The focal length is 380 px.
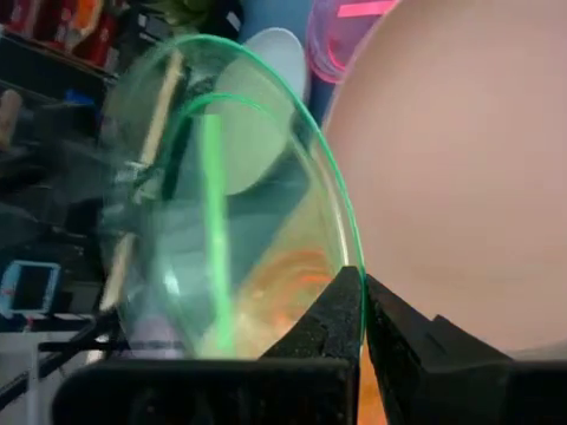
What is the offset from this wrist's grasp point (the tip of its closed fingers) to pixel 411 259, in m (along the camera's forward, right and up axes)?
(0.118, 0.058, -0.009)

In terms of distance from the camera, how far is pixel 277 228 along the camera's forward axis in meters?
0.156

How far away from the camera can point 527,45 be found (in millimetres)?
197

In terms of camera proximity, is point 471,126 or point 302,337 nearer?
point 302,337

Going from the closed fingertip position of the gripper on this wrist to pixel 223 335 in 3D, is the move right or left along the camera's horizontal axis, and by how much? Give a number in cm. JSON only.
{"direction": "left", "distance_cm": 4.6}

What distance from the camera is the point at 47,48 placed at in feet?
10.595

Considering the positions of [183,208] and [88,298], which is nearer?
[183,208]

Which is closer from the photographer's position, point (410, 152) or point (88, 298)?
point (410, 152)

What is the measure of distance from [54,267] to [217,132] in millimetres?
2512

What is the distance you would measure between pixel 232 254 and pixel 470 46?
189 mm

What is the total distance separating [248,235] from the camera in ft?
0.544

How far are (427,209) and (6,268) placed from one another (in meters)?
2.530

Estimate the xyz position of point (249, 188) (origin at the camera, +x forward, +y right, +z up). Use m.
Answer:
(0.161, -0.013, 0.010)

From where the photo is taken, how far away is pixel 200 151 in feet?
0.563

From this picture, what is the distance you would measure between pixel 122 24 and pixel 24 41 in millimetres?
1063

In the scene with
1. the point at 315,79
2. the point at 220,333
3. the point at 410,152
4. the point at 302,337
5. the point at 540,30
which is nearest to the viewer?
the point at 302,337

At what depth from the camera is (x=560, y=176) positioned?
17.3cm

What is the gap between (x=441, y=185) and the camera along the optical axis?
220 millimetres

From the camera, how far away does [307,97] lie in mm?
376

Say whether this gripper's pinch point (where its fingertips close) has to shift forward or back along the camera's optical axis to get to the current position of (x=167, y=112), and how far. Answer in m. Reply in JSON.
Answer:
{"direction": "forward", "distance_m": 0.067}

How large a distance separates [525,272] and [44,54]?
3.884 metres

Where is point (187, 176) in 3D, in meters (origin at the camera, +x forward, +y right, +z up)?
(0.180, -0.044, 0.017)

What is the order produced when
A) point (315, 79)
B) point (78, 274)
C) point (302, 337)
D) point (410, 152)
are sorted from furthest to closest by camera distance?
point (78, 274), point (315, 79), point (410, 152), point (302, 337)

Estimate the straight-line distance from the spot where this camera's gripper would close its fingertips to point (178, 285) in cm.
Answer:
10.7

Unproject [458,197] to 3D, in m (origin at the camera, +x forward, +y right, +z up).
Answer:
(0.210, 0.101, 0.008)

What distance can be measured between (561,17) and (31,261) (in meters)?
2.628

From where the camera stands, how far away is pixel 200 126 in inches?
6.60
